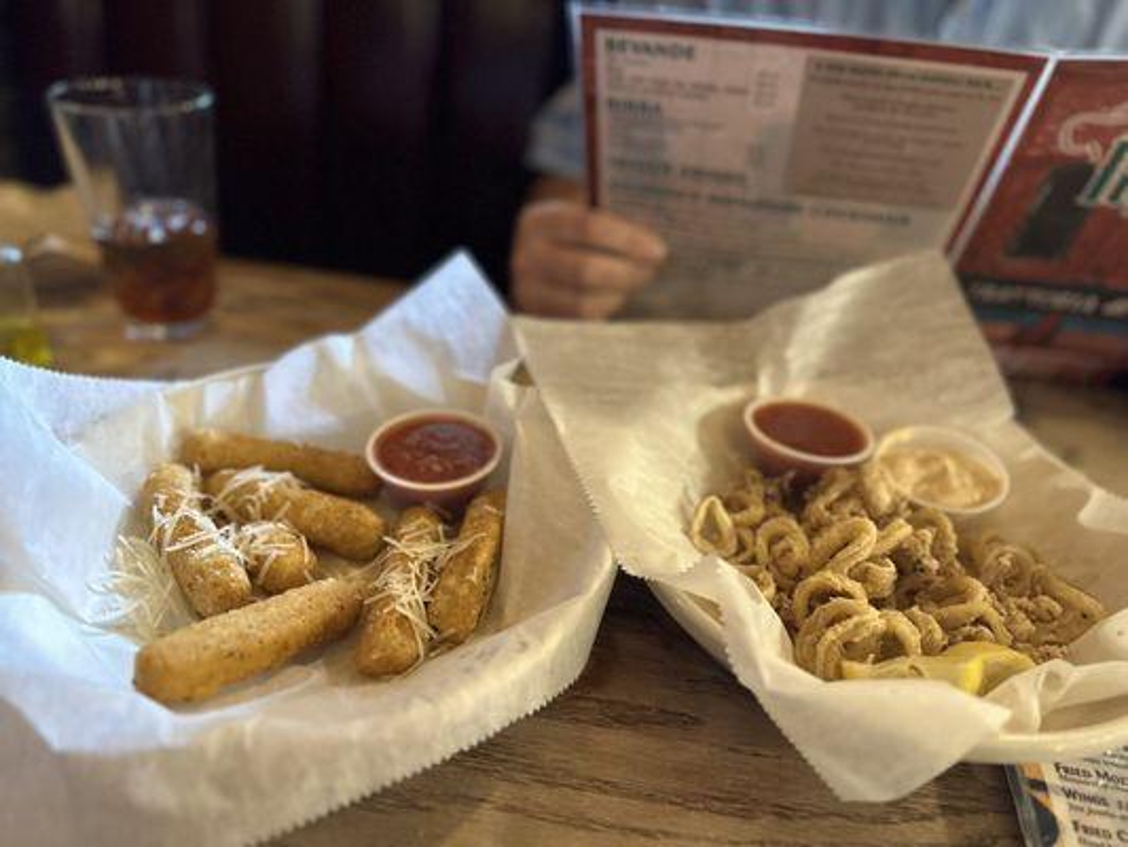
The lemon wedge @ [949, 668] is how far from the small plastic sauce cup @ [957, 449]? Use a full sentence. -> The straight-line distance between the small plastic sauce cup @ [957, 449] and the lemon wedge @ [949, 668] is 17.5 cm.
ok so the fried mozzarella stick @ [246, 640] or the lemon wedge @ [949, 668], which is the big one
Use a full sentence. -> Comparing the fried mozzarella stick @ [246, 640] with the lemon wedge @ [949, 668] by longest dimension, the larger is the fried mozzarella stick.
I'd like to know the width of the clear glass tumbler @ [147, 193]. Use a full sentence. -> Side to side, the width of the clear glass tumbler @ [147, 193] is about 7.7 cm.
The cup of marinara sauce @ [434, 456] and the lemon wedge @ [949, 668]: which is further from the camera? Use a full sentence. -> Of the two, the cup of marinara sauce @ [434, 456] and the lemon wedge @ [949, 668], the farther is the cup of marinara sauce.
Which one is closer up, the fried mozzarella stick @ [246, 640] or the clear glass tumbler @ [147, 193]? Use a full sentence. -> Between the fried mozzarella stick @ [246, 640] and the clear glass tumbler @ [147, 193], the one more in the foreground is the fried mozzarella stick.
How wide does the cup of marinara sauce @ [434, 456] measure? Use a full sentence. -> Width-wise, the cup of marinara sauce @ [434, 456] comes in at 6.1 cm.
